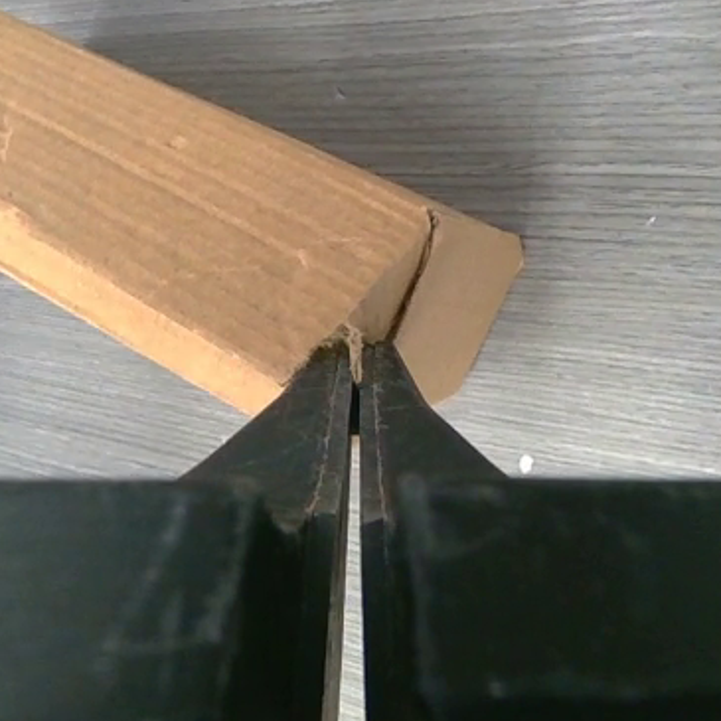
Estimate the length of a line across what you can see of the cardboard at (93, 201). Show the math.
Physical size ≈ 5.3 cm
Endpoints: (51, 297), (148, 79)
Apparent size = √((148 − 51)² + (297 − 79)²) = 239 px
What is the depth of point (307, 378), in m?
0.119
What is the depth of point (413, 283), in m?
0.149
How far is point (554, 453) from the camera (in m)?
0.235
